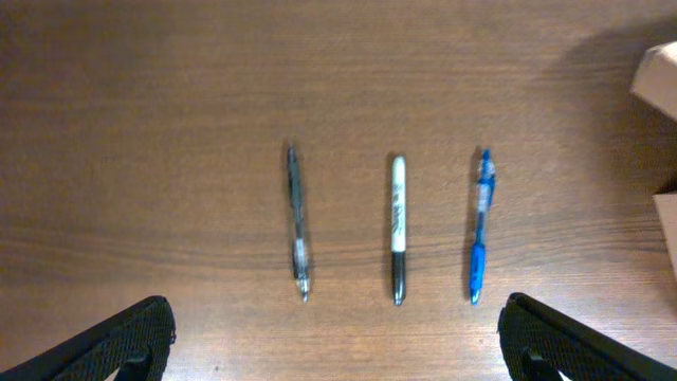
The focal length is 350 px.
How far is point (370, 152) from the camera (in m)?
0.33
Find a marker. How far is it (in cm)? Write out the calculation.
Location: (398, 242)
Edge pixels: (398, 157), (398, 305)
Apparent size = 305 - 157 = 148 px
Actual size: about 13.7 cm
Distance from the camera = focal length * actual size / apparent size = 350 * 13.7 / 148 = 32.4 cm
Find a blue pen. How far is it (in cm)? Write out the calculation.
Location: (488, 169)
Edge pixels: (475, 304), (489, 150)
Apparent size = sqrt((489 - 475)^2 + (304 - 150)^2) = 155 px
Actual size: about 14.5 cm
Distance from the camera = focal length * actual size / apparent size = 350 * 14.5 / 155 = 32.7 cm
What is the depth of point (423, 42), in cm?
32.9
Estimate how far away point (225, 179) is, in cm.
32.9
